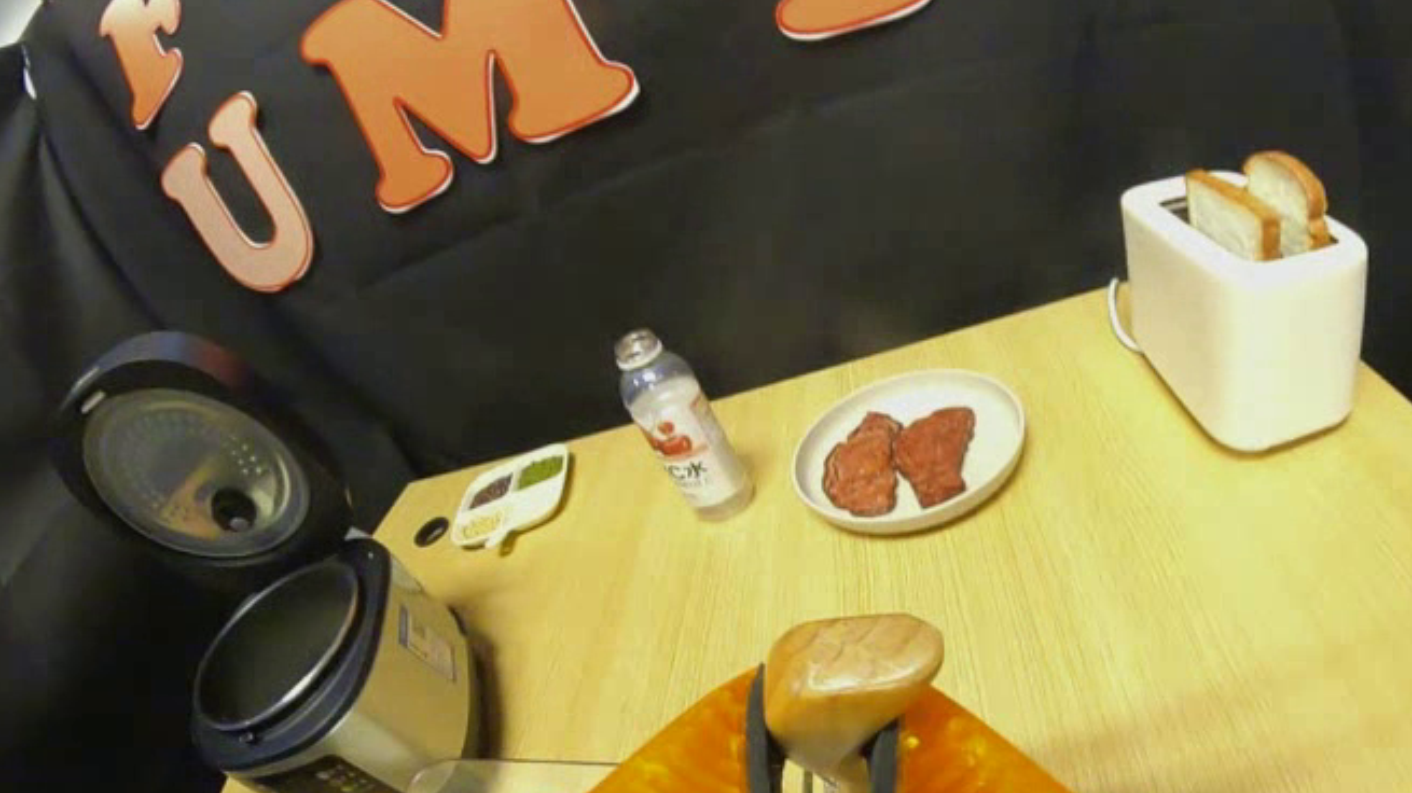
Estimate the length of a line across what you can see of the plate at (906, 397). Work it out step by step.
Actual size ~ 20.3 cm
Edges: (795, 481), (1025, 424)
Apparent size = sqrt((1025 - 795)**2 + (481 - 424)**2) = 237 px
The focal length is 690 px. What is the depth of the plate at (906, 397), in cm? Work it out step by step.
Distance from the camera = focal length * actual size / apparent size = 690 * 20.3 / 237 = 59.1 cm
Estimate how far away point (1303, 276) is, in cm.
33.2
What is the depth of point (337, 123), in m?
0.643
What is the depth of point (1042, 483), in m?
0.491
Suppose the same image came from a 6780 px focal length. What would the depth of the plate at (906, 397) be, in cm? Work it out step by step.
Distance from the camera = focal length * actual size / apparent size = 6780 * 20.3 / 237 = 580.7 cm
